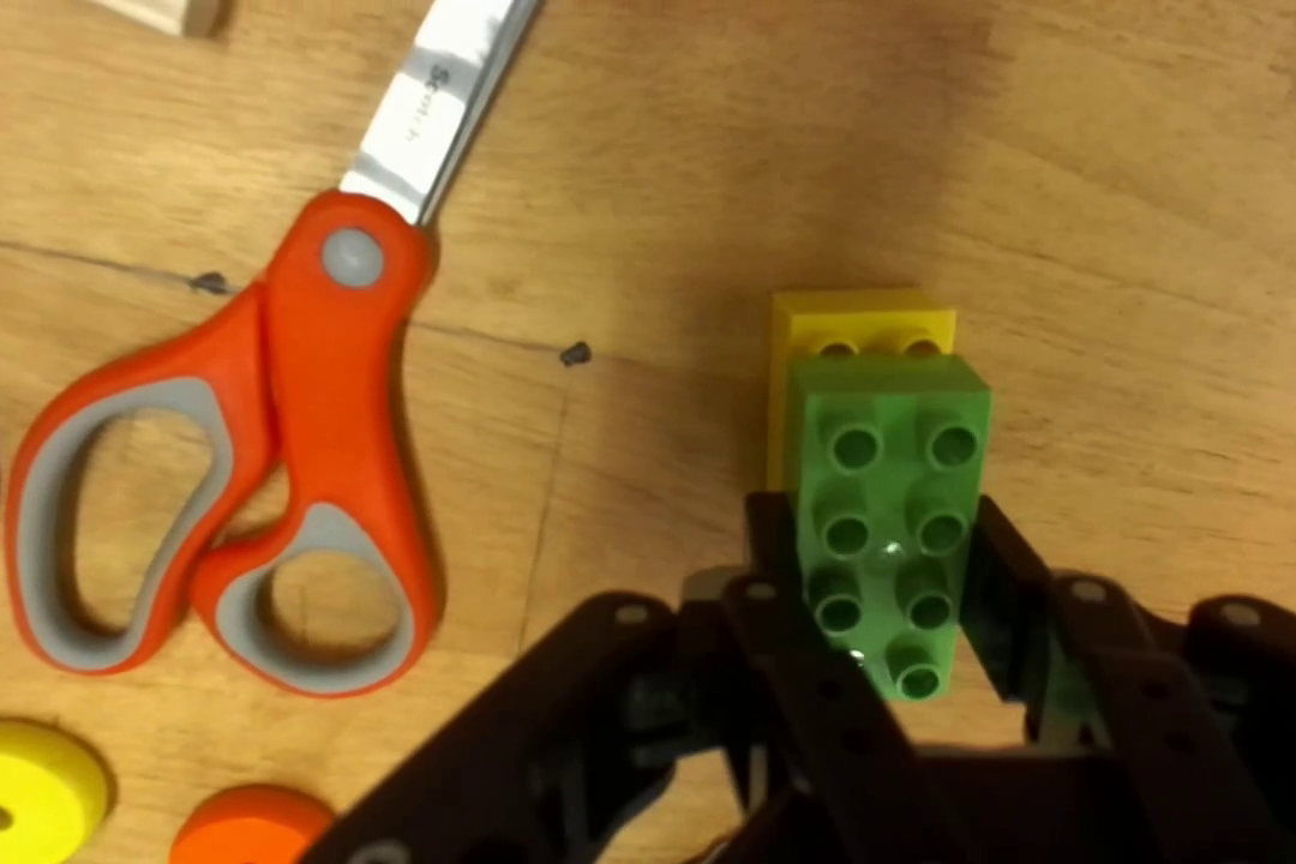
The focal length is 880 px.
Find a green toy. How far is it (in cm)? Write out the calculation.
Location: (883, 479)
Edges: (796, 520), (970, 529)
Span in the image = √((970 - 796)² + (529 - 520)²) = 174 px
Real span ≈ 3.0 cm
Depth = focal length × real span / span in the image = 880 × 3.0 / 174 = 15.2 cm
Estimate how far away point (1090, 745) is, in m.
0.097
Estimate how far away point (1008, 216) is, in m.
0.179
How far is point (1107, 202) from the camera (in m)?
0.180
